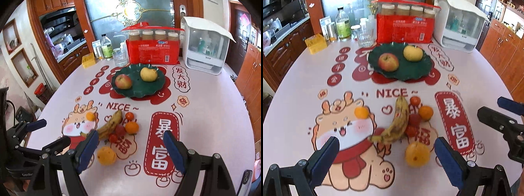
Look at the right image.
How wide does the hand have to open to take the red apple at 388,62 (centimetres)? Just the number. 6.5
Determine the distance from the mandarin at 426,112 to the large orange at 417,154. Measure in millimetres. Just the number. 112
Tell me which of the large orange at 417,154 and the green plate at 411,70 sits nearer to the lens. large orange
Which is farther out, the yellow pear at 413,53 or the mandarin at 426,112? yellow pear
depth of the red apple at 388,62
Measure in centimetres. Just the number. 34.6
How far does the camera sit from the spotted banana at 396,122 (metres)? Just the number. 0.247
